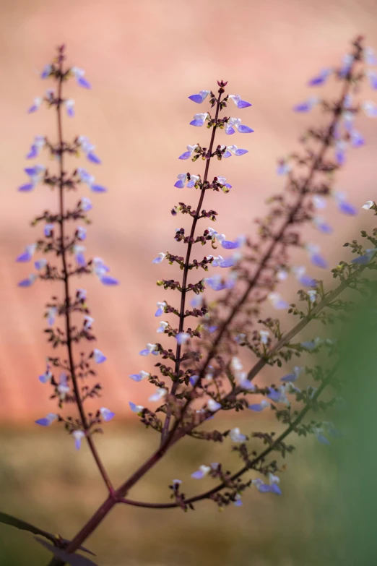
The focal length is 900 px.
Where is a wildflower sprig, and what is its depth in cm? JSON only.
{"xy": [63, 273], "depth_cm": 32.7}
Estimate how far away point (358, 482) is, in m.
0.287
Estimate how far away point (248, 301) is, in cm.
29.6
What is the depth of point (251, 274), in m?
0.298
